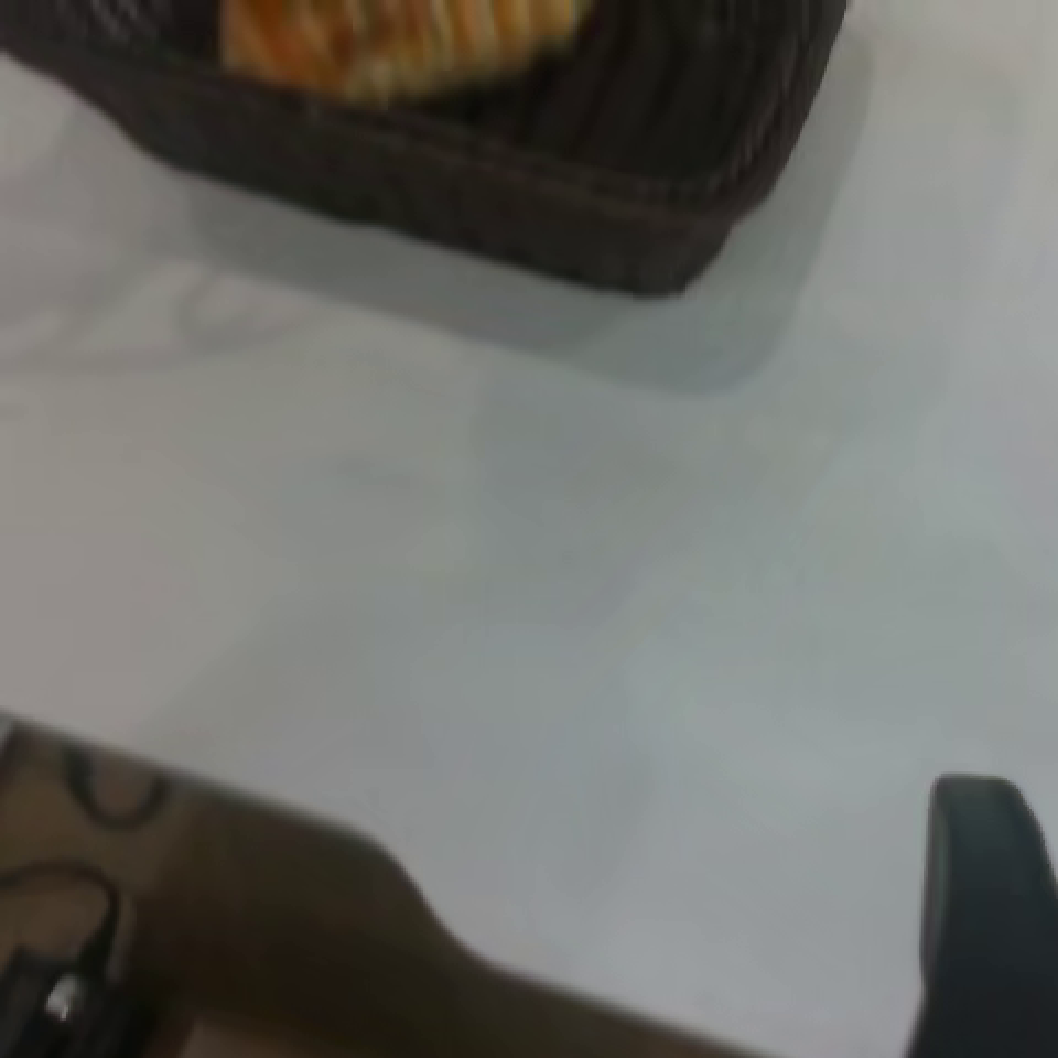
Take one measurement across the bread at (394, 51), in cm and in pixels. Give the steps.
Real size ≈ 12.9 cm
Edge pixels: (223, 51), (549, 51)
Size in the image = 549 − 223 = 326 px
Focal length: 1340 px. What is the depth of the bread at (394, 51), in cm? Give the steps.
Distance from the camera = focal length × real size ÷ size in the image = 1340 × 12.9 ÷ 326 = 53.0 cm
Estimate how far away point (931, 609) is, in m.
0.463
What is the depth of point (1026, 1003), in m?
0.088
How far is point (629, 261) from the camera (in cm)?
47.2
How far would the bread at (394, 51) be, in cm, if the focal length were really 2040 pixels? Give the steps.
Distance from the camera = focal length × real size ÷ size in the image = 2040 × 12.9 ÷ 326 = 80.7 cm
